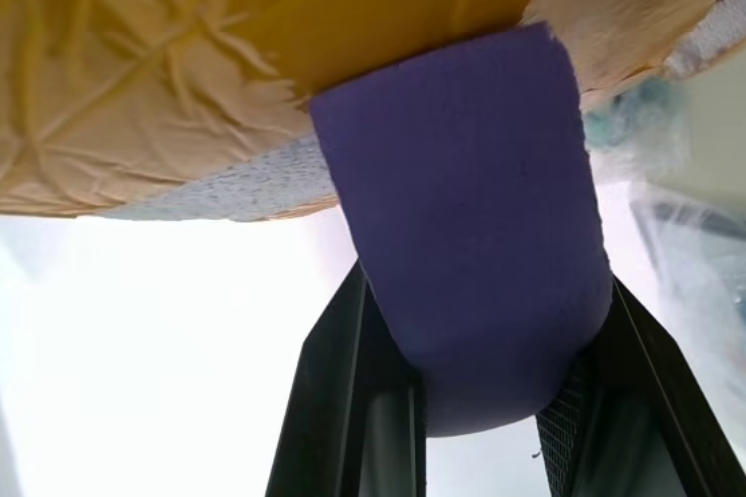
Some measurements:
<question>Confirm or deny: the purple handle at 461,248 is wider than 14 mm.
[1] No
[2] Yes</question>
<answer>[2]</answer>
